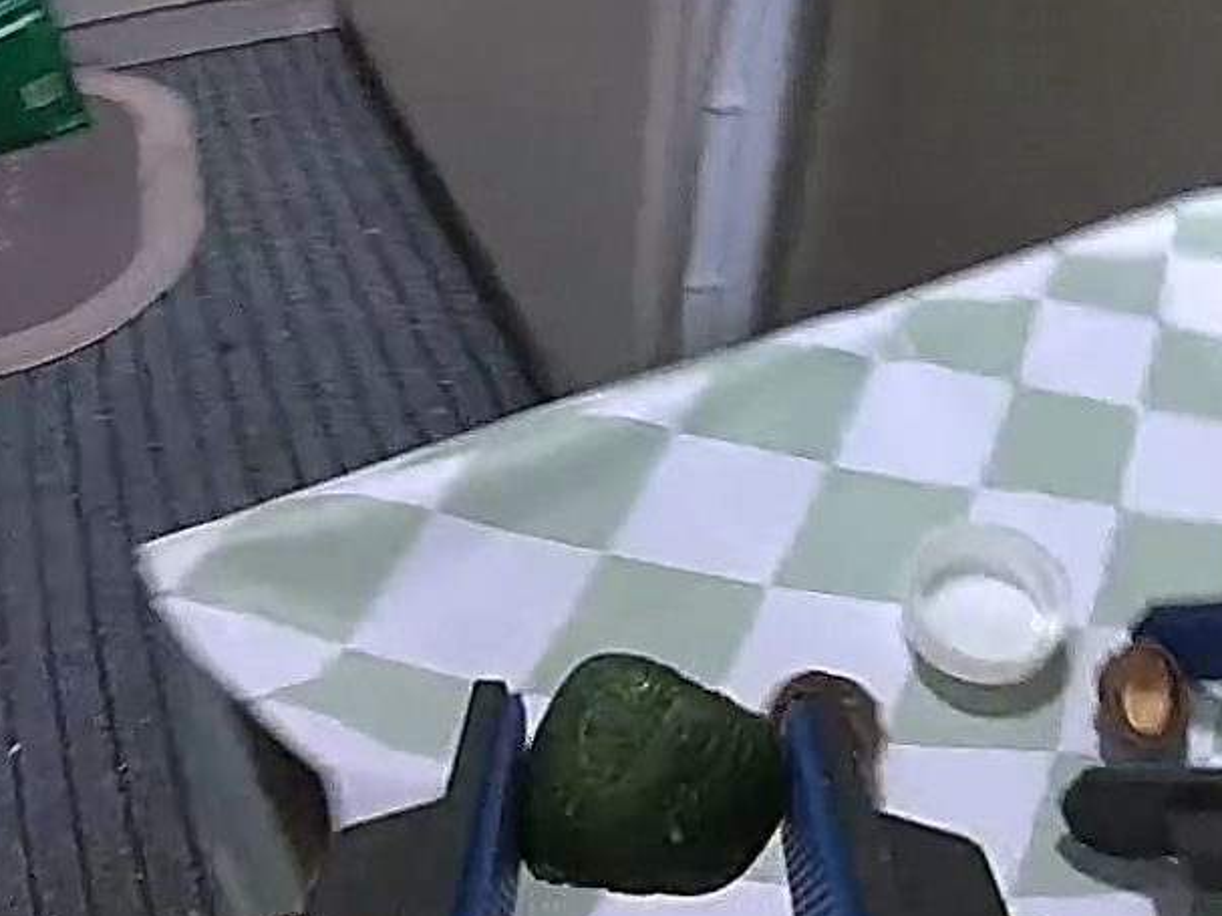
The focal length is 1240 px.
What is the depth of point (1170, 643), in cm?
20.7
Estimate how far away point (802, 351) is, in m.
0.259
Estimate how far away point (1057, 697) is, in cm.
21.0
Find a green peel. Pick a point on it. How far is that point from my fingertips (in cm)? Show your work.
Where the fingertips would meet: pixel (648, 731), depth: about 13.1 cm
Green peel: pixel (655, 774), depth: about 11.0 cm
Ahead = object depth - fingertip depth = 11.0 - 13.1 = -2.1 cm
Right of the fingertips: about 0.1 cm
Down from the fingertips: about -0.1 cm
Total distance = sqrt(ahead^2 + right^2 + down^2) = sqrt((-2.1)^2 + 0.1^2 + (-0.1)^2) = 2.1 cm
